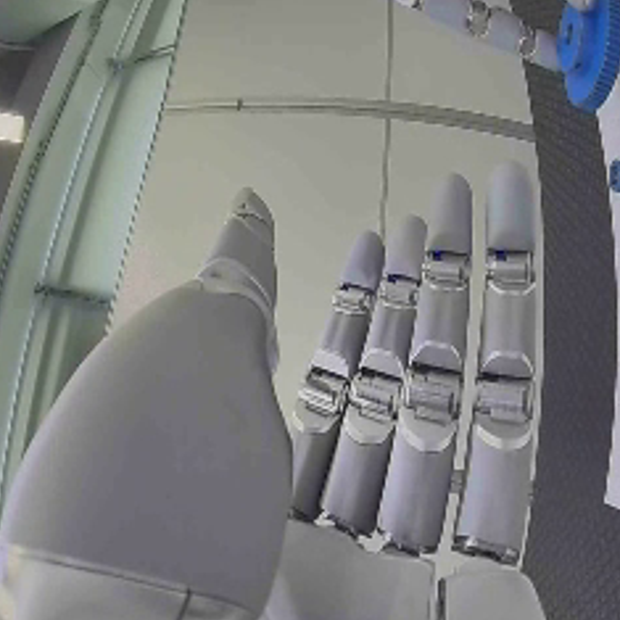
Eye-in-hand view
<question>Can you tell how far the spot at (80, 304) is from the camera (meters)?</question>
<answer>It's 1.630 meters away.</answer>
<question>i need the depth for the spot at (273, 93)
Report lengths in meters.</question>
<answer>I'd say 1.024 meters.</answer>
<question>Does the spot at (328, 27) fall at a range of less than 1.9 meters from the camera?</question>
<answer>yes</answer>
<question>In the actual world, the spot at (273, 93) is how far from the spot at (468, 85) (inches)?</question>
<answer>That's roughly 22.8 inches.</answer>
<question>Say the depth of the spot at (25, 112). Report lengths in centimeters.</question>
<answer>129.3 centimeters from the camera.</answer>
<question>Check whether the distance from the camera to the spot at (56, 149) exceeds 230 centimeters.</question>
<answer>no</answer>
